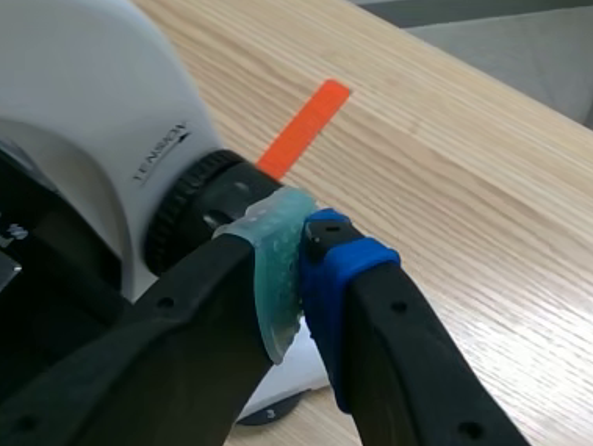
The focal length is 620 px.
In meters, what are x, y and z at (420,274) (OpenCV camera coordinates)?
(0.073, 0.031, 0.358)

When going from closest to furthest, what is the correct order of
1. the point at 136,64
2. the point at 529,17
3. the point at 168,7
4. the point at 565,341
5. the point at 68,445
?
1. the point at 68,445
2. the point at 136,64
3. the point at 565,341
4. the point at 168,7
5. the point at 529,17

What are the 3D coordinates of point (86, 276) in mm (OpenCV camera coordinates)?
(-58, 15, 176)

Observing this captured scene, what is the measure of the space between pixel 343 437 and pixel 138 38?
0.238 meters

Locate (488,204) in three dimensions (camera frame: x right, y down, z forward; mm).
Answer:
(120, -12, 374)

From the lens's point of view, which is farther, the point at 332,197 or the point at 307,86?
the point at 307,86

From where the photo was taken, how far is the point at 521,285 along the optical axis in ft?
1.152

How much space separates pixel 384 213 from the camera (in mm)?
376

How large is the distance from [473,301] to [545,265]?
0.051 meters

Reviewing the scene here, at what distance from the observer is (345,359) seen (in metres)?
0.106

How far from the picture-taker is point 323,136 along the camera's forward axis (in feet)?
1.312

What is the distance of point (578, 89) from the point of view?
4.171ft

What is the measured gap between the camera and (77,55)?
0.149 metres

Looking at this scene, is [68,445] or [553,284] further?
[553,284]

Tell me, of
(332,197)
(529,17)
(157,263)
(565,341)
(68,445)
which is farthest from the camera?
(529,17)

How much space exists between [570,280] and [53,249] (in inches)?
11.37

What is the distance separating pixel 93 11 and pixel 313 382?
21.2 centimetres

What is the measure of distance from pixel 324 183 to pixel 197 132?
0.613 feet

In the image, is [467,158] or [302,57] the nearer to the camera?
[467,158]

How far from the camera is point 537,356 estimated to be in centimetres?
33.4

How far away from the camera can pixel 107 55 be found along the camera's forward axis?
0.514 ft

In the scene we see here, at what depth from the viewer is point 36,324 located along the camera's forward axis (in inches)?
6.63
